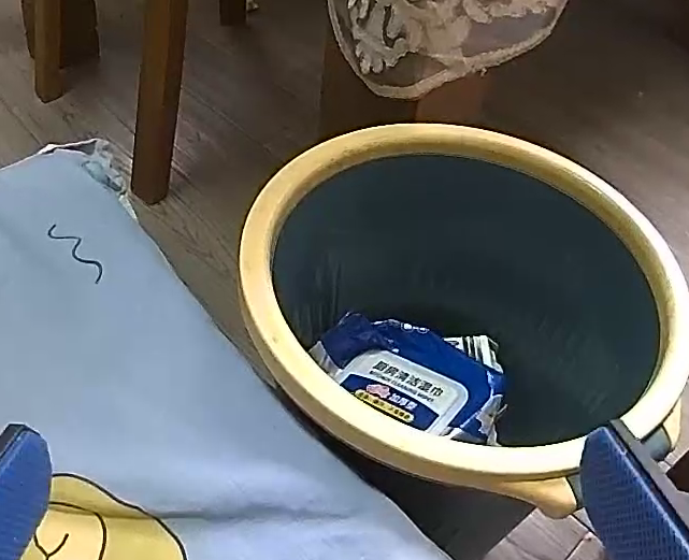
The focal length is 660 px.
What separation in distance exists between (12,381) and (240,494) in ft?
0.425

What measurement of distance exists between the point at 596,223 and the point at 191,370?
274 millimetres

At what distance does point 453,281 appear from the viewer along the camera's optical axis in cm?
50.9

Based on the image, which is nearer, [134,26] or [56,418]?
[56,418]

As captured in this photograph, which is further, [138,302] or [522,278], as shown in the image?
[522,278]

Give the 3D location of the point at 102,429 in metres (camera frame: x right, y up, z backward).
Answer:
(-0.111, -0.070, -0.286)

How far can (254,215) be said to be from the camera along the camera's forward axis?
35.7cm

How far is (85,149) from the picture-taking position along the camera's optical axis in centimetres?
49.0

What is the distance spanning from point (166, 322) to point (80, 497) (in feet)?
0.346

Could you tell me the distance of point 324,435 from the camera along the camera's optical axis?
305 millimetres

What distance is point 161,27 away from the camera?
605 mm

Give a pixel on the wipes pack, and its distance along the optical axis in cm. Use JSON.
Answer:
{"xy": [410, 382], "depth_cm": 47.0}

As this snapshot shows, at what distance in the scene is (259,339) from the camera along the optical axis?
304mm

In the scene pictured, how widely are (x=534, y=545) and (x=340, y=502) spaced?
31.3 cm

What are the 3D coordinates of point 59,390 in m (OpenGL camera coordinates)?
(-0.137, -0.055, -0.297)

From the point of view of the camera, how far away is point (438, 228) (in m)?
0.475

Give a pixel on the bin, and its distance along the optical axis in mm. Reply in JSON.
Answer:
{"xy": [282, 235], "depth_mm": 376}

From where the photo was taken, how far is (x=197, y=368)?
0.318 meters

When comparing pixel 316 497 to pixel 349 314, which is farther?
pixel 349 314
